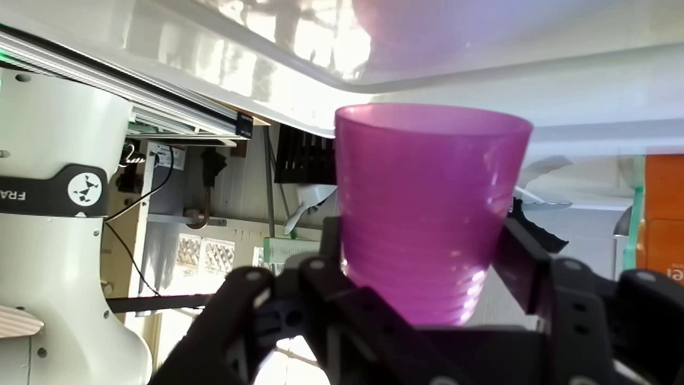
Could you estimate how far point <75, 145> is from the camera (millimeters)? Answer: 423 millimeters
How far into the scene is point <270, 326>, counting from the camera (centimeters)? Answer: 11.4 centimeters
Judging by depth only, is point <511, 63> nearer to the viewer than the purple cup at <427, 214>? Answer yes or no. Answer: no
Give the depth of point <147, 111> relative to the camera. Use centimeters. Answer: 54.7 centimeters
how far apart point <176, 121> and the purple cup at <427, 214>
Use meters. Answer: 0.564 meters
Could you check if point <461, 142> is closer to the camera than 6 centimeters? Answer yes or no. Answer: no
